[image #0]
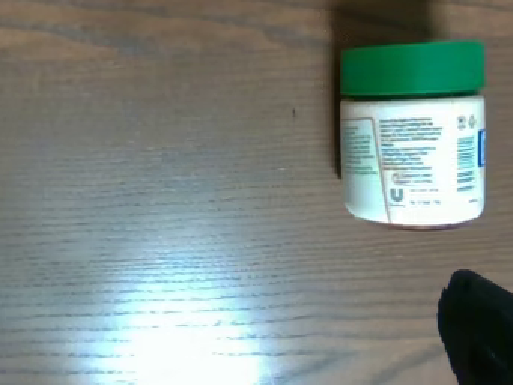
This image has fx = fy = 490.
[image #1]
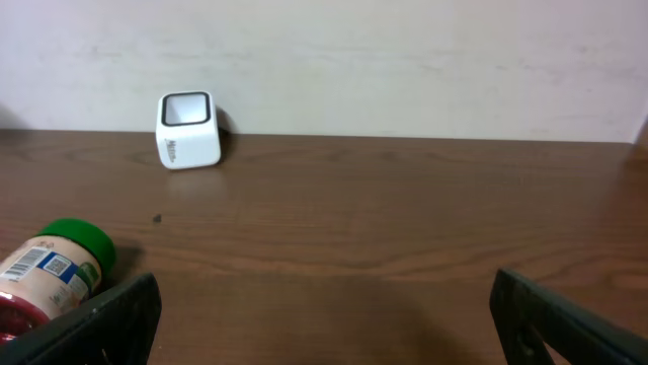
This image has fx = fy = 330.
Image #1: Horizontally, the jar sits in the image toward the left.
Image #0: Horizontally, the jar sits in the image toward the right.
